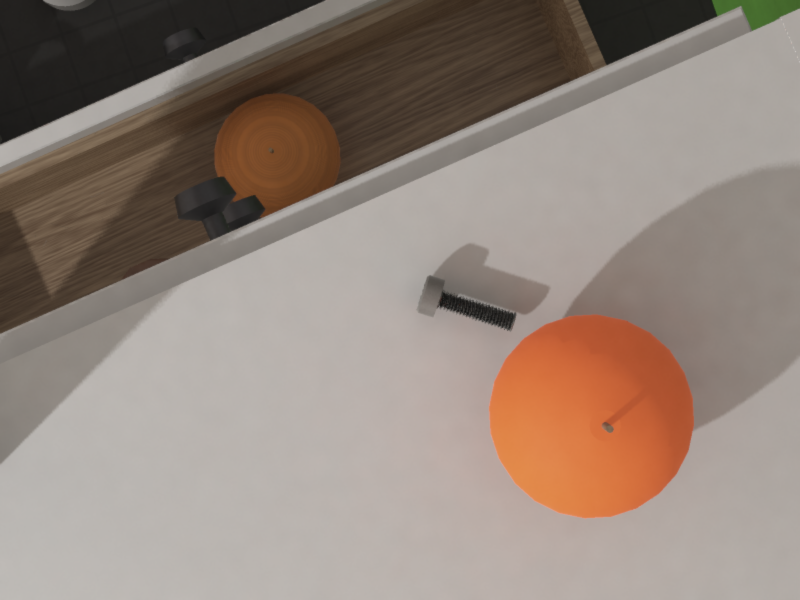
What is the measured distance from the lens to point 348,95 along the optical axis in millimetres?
880

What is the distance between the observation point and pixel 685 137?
508 mm

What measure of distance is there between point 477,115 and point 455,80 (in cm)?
2.8

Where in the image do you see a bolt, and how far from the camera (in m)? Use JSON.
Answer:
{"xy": [461, 305], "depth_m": 0.499}

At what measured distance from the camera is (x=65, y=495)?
51.0 cm

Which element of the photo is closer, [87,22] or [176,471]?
[176,471]

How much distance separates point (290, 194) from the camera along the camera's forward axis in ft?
2.68

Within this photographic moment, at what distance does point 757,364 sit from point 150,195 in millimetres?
490

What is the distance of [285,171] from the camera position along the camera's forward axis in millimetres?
808

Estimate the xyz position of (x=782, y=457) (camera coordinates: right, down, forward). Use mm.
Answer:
(148, 61, 510)

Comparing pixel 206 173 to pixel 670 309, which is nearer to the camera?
pixel 670 309

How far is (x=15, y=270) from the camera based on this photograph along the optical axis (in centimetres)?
88.1

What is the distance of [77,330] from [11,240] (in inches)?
15.72

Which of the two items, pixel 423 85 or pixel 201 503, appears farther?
pixel 423 85

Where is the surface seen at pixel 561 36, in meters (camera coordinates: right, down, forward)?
(0.104, -0.170, 0.846)

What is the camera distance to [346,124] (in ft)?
2.89

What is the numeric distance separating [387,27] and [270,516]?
0.41 meters

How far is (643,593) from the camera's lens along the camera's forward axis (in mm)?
511
